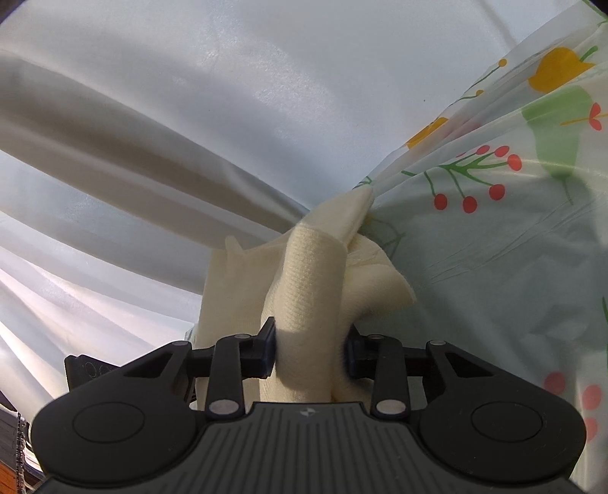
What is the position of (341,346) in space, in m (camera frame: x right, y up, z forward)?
(0.013, -0.035, 0.107)

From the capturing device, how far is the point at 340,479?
0.122 feet

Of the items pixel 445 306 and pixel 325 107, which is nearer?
pixel 445 306

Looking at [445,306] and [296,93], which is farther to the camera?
[296,93]

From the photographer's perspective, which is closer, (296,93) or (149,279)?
(296,93)

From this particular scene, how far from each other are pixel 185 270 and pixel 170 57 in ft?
1.222

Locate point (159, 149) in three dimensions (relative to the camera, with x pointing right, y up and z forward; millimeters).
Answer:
(-183, 133, 299)

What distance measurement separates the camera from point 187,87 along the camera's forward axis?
0.230 meters

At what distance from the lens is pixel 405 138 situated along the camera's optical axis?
28.9 cm

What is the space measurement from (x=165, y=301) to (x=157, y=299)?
0.76 inches

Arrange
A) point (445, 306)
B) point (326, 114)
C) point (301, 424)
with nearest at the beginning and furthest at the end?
point (301, 424) < point (445, 306) < point (326, 114)

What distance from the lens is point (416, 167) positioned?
22.6cm

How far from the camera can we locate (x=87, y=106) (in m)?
0.230

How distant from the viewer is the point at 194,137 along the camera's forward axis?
0.919 ft

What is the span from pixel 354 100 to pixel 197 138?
0.175 meters

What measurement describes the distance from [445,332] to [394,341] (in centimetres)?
7.5

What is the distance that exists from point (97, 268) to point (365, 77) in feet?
2.056

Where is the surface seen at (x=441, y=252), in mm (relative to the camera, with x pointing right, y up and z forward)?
(87, 3, 170)

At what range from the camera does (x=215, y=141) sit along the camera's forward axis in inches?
11.31

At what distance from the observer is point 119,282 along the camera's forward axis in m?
0.556

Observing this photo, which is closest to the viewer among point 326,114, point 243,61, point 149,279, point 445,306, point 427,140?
point 445,306

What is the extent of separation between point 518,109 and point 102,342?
0.969 meters

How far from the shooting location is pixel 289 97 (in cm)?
25.2
